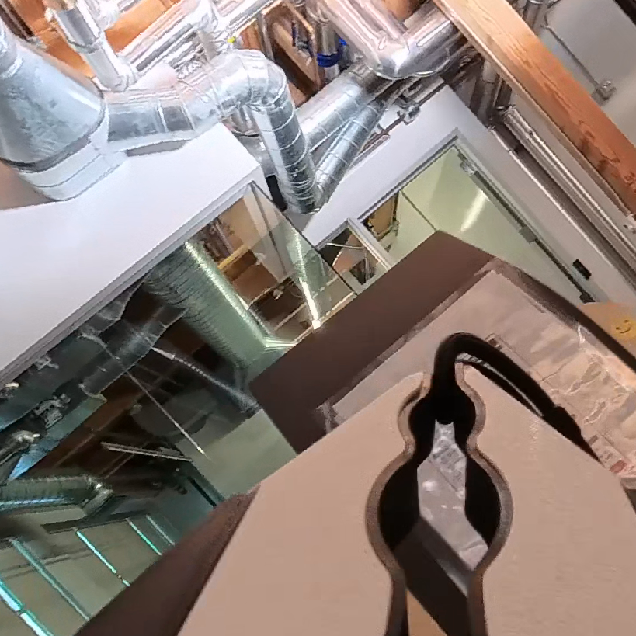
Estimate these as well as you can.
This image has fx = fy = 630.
The spot at pixel (322, 121) is less than 5 meters from camera, true? Write 1 for yes and 0 for no. 1
Determine the distance from the spot at pixel (382, 598) to the spot at pixel (305, 355). approx. 0.613 meters
From the camera's point of view, which is nearer: the spot at pixel (213, 629) or the spot at pixel (305, 355)? the spot at pixel (213, 629)
The spot at pixel (213, 629) from the spot at pixel (82, 234), distance? approx. 3.153 meters
Tell me whether the spot at pixel (82, 234) is closer to the camera than the spot at pixel (382, 598). Write 1 for yes and 0 for no. 0
